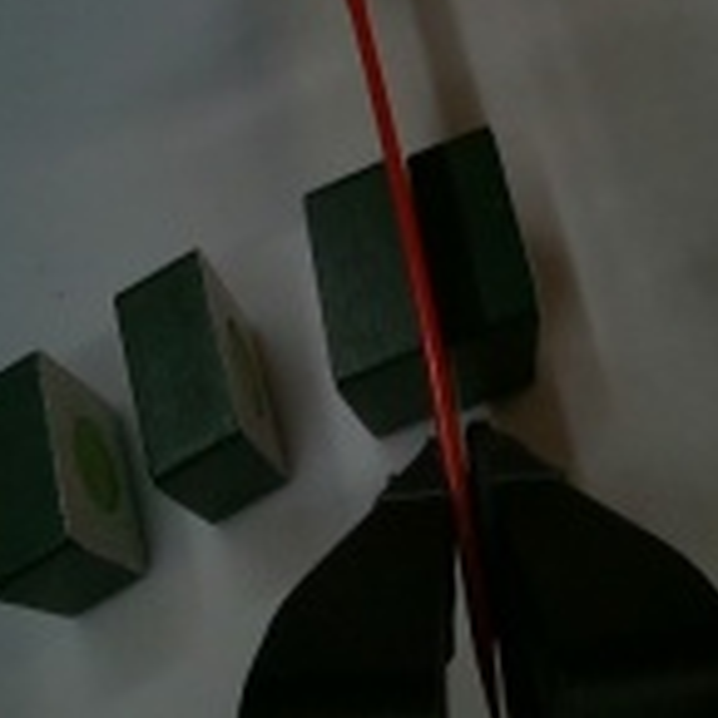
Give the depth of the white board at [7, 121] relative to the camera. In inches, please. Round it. 8 in, roughly.
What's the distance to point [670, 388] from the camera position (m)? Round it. 0.16 m or so.
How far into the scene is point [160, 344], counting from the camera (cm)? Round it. It's 15 cm away.
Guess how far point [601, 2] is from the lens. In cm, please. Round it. About 18 cm from the camera.
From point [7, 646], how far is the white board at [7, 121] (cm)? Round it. They're about 10 cm apart.
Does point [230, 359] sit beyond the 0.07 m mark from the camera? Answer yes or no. yes
